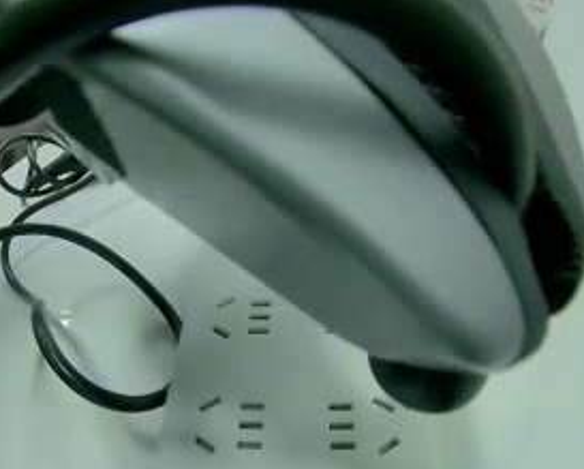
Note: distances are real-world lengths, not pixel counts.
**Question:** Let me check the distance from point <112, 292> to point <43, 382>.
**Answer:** 2.5 inches

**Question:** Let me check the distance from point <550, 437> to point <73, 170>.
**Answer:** 14.6 inches

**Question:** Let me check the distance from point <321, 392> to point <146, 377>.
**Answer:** 4.0 inches

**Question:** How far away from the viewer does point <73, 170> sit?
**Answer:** 10.1 inches

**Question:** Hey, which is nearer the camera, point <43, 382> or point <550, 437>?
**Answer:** Point <550, 437>

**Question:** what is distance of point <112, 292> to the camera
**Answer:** 6.9 inches

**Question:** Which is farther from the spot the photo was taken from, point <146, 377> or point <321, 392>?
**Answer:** Point <146, 377>

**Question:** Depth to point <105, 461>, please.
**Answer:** 4.1 inches

